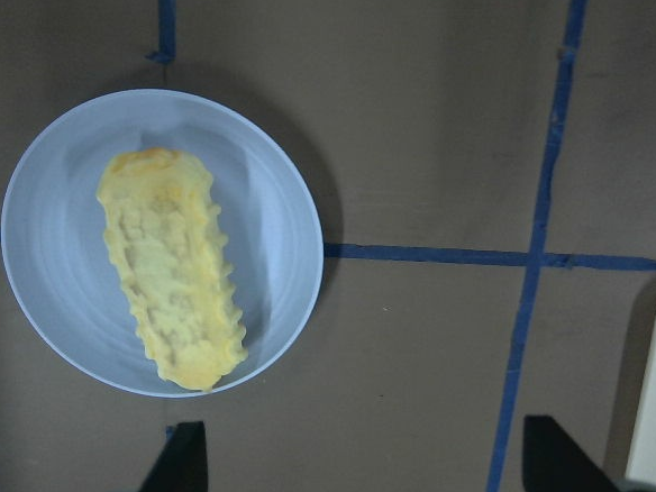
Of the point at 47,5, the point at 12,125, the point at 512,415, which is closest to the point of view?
the point at 47,5

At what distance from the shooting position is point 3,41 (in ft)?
1.02

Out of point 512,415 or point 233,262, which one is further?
point 512,415

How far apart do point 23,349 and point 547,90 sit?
0.40 metres

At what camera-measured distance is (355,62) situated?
1.038 feet

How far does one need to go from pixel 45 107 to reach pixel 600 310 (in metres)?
0.39

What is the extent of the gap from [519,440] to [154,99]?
34.9 cm

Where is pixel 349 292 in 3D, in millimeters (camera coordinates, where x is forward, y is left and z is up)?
(360, -15, -32)

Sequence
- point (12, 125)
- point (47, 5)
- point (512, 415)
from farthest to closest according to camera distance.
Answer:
1. point (512, 415)
2. point (12, 125)
3. point (47, 5)

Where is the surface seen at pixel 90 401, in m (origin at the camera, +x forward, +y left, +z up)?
(0.384, 0.175, -0.115)

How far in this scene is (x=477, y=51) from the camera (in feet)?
1.03

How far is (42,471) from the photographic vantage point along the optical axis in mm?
400

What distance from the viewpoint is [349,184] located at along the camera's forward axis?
33.9cm

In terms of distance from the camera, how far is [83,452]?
0.40 metres

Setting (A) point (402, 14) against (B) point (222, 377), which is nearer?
(A) point (402, 14)

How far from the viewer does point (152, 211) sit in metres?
0.30

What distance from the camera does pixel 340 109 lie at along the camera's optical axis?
0.33 meters

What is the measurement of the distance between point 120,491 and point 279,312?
202mm

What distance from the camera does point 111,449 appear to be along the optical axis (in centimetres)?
39.5

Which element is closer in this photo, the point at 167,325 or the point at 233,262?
the point at 167,325

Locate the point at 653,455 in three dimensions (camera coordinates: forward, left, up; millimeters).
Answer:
(395, -245, -158)

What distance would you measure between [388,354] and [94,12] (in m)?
0.29

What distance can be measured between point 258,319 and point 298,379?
0.184 ft
